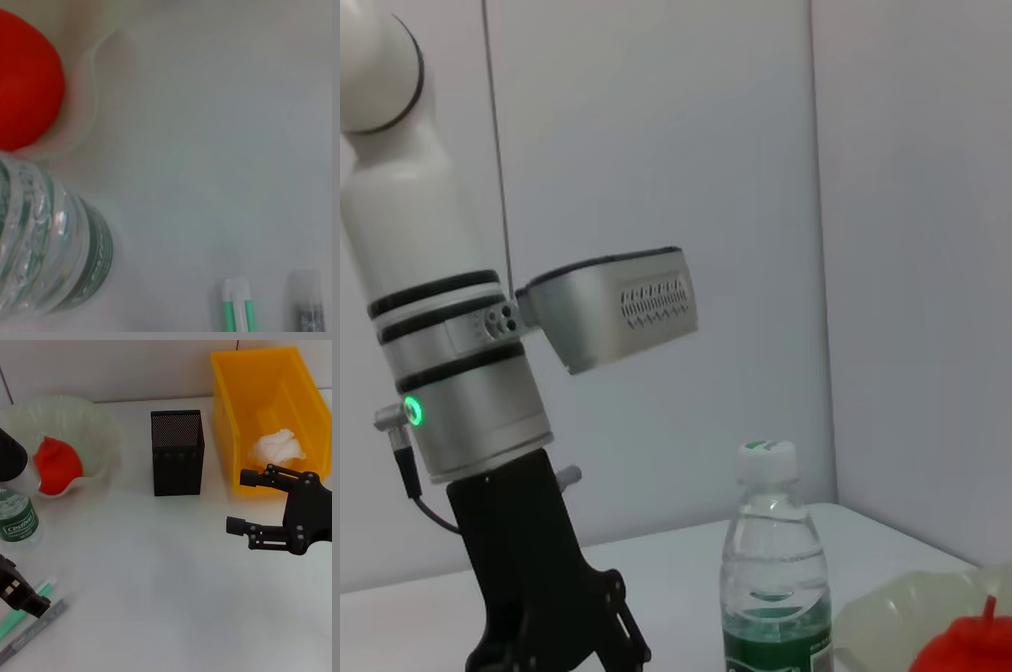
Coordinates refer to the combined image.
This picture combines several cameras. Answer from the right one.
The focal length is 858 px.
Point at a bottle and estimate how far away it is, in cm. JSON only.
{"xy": [773, 583], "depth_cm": 44.7}
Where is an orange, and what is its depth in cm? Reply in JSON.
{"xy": [987, 655], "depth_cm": 45.8}
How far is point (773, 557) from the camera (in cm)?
45.0
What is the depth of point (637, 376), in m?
0.90
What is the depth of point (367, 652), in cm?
65.5
